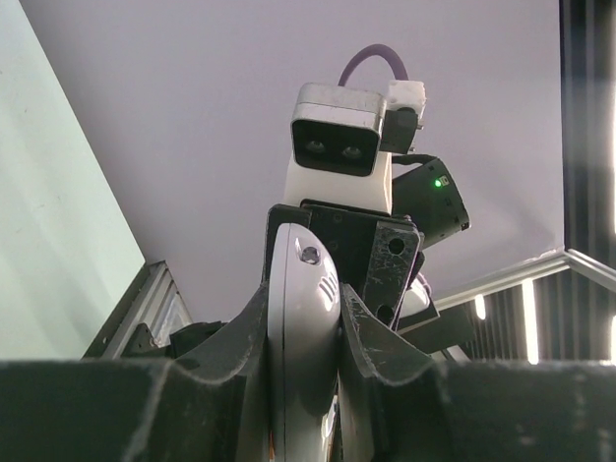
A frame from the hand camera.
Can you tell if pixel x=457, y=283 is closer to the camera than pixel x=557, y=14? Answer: no
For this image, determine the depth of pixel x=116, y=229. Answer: 65.9 cm
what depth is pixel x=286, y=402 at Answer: 9.8 cm
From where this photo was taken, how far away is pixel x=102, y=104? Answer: 69.3 cm
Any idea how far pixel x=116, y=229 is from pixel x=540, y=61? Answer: 86.3 cm
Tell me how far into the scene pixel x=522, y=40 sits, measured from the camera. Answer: 73.3 cm
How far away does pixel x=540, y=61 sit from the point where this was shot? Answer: 75.1 cm
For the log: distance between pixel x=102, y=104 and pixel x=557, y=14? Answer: 86.7 cm
